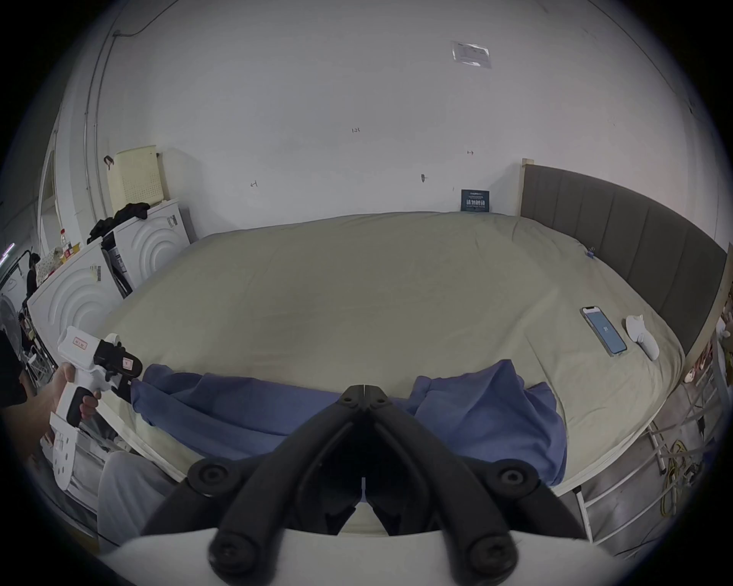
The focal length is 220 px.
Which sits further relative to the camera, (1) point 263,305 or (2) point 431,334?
(1) point 263,305

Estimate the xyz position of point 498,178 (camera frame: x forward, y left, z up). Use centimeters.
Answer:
(96.6, -74.0, 64.6)

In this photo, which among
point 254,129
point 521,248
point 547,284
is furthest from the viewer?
point 254,129

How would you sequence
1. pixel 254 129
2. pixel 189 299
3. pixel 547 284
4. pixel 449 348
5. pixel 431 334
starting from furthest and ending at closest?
1. pixel 254 129
2. pixel 189 299
3. pixel 547 284
4. pixel 431 334
5. pixel 449 348

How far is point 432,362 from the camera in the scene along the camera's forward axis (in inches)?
11.85

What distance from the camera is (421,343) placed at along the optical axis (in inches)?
13.11

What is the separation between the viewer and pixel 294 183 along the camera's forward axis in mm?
1072

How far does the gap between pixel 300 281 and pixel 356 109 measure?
0.963m

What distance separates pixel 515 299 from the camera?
391 mm

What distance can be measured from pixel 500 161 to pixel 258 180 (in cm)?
138.7

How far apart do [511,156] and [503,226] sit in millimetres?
546

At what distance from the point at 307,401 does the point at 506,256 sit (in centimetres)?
61.5

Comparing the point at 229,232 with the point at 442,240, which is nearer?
the point at 442,240

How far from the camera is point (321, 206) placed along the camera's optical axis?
1143 millimetres

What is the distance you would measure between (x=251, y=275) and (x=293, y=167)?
77.9 centimetres

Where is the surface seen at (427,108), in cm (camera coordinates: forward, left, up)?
(80.7, -30.8, 94.0)

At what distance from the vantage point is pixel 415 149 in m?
0.941

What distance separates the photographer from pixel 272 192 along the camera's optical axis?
110.3 cm

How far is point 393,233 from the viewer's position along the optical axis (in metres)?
0.756

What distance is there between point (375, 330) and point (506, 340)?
227 mm

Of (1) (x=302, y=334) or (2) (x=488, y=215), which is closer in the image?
(1) (x=302, y=334)

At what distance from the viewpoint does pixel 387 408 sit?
3.27 inches

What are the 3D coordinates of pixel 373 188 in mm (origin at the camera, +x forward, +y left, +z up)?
(1075, -37, 561)
